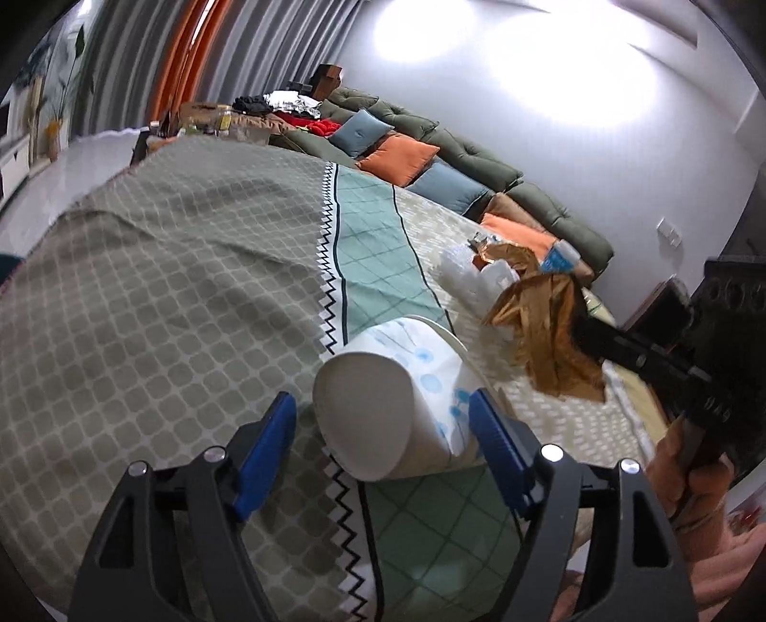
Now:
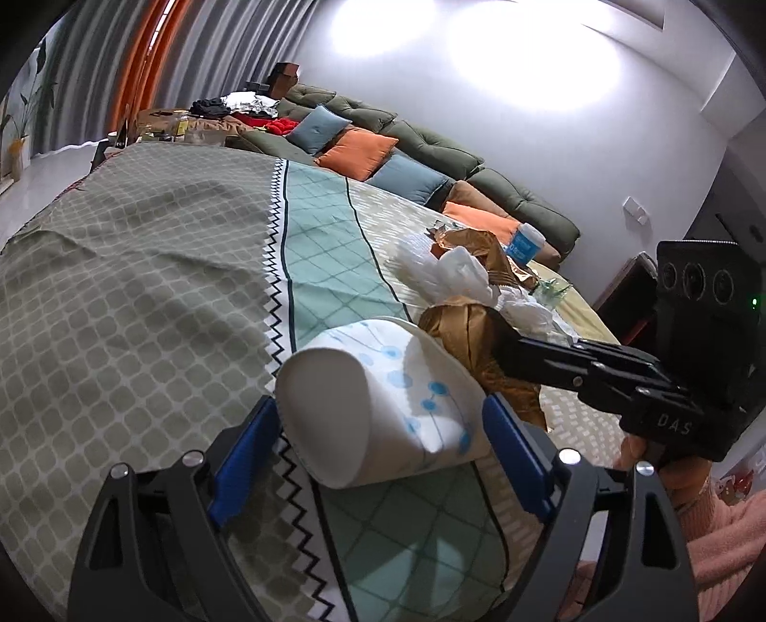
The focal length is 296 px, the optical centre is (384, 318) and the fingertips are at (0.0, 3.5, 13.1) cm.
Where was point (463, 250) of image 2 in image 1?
[504, 264]
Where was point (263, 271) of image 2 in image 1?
[318, 268]
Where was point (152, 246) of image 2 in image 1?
[211, 236]
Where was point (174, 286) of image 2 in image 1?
[234, 274]
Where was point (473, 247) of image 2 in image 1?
[513, 261]
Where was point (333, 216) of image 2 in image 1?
[381, 222]
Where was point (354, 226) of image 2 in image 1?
[400, 233]
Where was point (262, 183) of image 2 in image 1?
[313, 184]
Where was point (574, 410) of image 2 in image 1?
[595, 425]
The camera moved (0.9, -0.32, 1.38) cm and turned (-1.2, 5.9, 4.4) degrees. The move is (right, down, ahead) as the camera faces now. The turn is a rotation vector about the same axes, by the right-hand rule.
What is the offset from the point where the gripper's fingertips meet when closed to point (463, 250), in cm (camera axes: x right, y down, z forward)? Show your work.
Match in image 1: (504, 264)
Lens distortion: small
With the camera's turn undone = (504, 264) rotated by (1.2, -5.9, -4.4) degrees = (466, 252)
Disparity in x = 466 - 463 = 3 px, too small to triangulate
Estimated depth ≈ 19.0 cm
Right of the camera ≈ 5.3 cm
Down from the camera ≈ -4.5 cm
From the fingertips = (right, down, depth) - fingertips = (5.3, -4.5, 19.0) - (0.0, 3.5, 13.1) = (5.3, -8.0, 5.9) cm
Would closing now pinch that exact spot? no
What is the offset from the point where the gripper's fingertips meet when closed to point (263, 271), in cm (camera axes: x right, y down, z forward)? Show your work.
Match in image 1: (318, 268)
Lens distortion: too large to triangulate
Estimated depth ≈ 16.7 cm
Right of the camera ≈ -7.4 cm
Down from the camera ≈ -2.9 cm
From the fingertips = (right, down, depth) - fingertips = (-7.4, -2.9, 16.7) - (0.0, 3.5, 13.1) = (-7.4, -6.4, 3.6) cm
Would closing now pinch that exact spot? no
